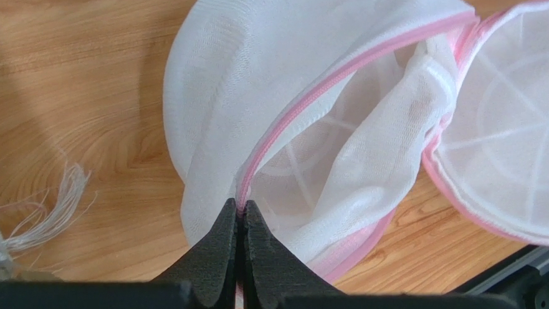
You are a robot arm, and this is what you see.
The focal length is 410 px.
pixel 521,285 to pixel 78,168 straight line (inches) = 15.0
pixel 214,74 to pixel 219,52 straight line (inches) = 0.4
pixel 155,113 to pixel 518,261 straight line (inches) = 13.6
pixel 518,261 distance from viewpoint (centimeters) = 37.6
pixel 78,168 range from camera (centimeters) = 19.9
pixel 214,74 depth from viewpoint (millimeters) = 186
